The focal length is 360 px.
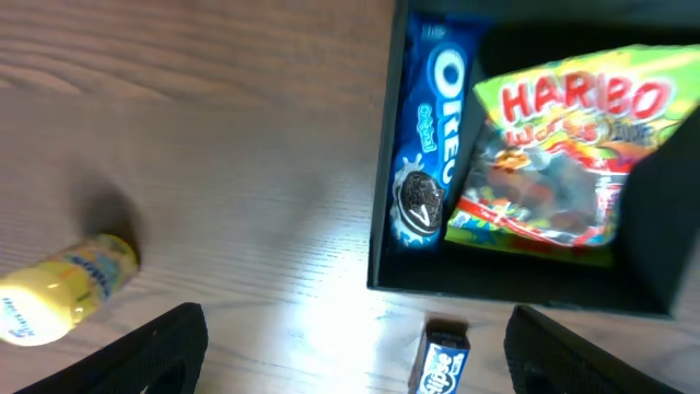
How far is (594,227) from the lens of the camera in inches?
9.58

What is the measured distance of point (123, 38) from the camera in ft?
0.919

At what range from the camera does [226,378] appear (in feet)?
1.196

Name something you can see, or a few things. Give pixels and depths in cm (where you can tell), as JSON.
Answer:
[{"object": "Oreo pack", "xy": [431, 142], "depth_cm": 24.0}, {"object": "Haribo bag", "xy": [558, 142], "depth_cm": 23.8}, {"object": "container wall", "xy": [382, 164]}]

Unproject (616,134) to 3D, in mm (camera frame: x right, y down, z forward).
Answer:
(166, -40, 222)

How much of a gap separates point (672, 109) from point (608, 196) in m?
0.063

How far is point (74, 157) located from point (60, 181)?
0.029m

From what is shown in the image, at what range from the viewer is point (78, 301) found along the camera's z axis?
261mm

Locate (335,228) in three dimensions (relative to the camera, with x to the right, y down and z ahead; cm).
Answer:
(-1.5, 2.7, 31.1)

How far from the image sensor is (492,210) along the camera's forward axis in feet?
0.857

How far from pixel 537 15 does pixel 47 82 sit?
0.381m

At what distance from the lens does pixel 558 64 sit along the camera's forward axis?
0.215m

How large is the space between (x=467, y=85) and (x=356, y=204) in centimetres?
12.8

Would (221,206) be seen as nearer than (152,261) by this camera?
Yes

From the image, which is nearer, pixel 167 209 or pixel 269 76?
pixel 269 76

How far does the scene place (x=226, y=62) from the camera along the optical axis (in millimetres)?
280

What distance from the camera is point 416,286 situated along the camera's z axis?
23.8 centimetres
